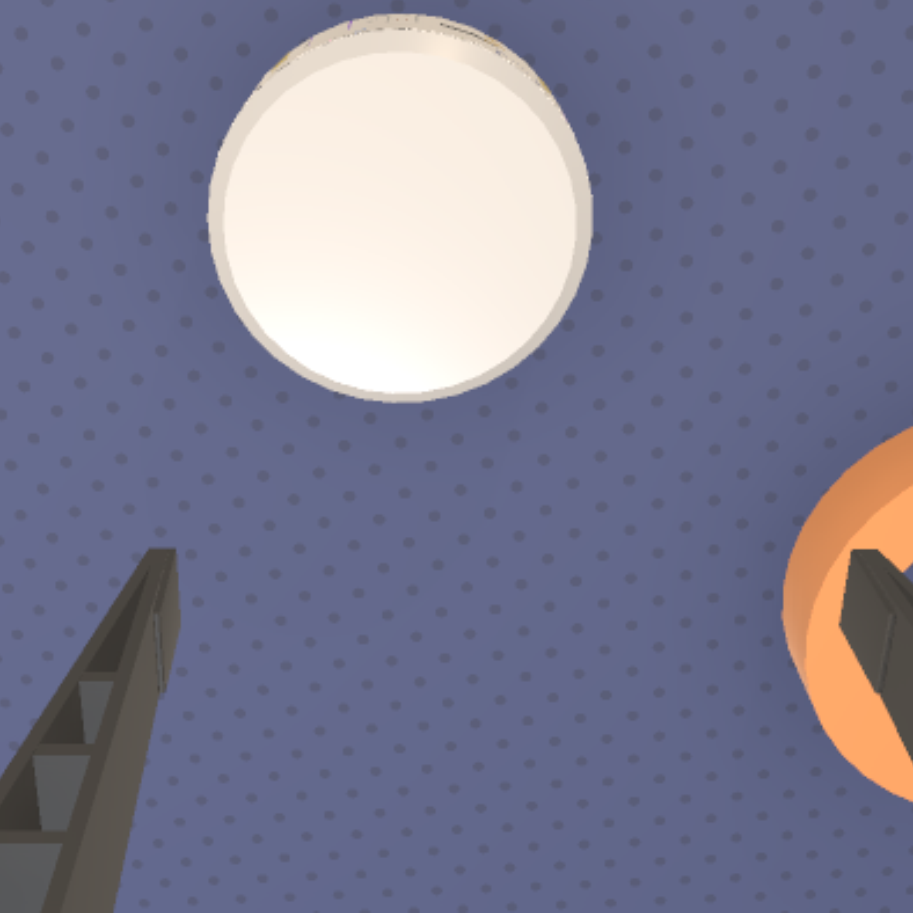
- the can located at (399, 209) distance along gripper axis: 0.13 metres
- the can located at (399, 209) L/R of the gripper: left
